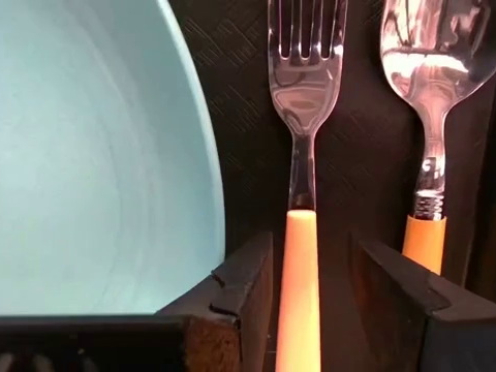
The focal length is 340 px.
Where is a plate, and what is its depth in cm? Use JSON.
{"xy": [84, 190], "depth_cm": 12.4}
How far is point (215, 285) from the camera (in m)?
0.068
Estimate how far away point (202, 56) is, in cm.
11.6
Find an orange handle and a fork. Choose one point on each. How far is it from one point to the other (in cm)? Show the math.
Orange handle: pixel (298, 346), depth ≈ 10.3 cm
Fork: pixel (304, 71), depth ≈ 11.2 cm
Offset across the image ≈ 8.8 cm
Depth offset = 11.2 - 10.3 = 0.9 cm
Distance = √(offset across the image² + depth offset²) = √(8.8² + 0.9²) = 8.8 cm
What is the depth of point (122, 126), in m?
0.115
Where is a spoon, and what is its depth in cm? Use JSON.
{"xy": [446, 40], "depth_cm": 10.4}
